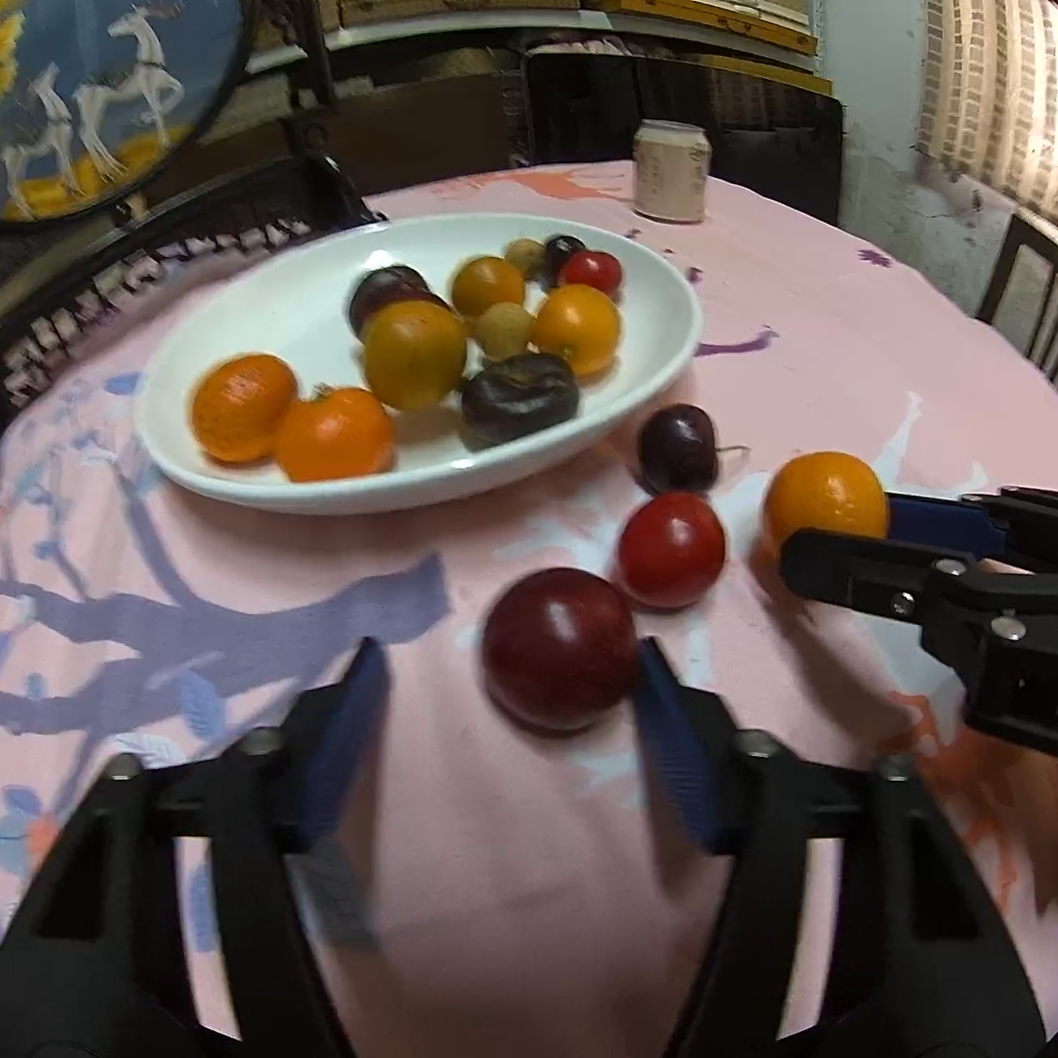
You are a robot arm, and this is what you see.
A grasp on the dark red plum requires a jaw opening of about three centimetres.
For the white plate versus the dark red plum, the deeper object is the white plate.
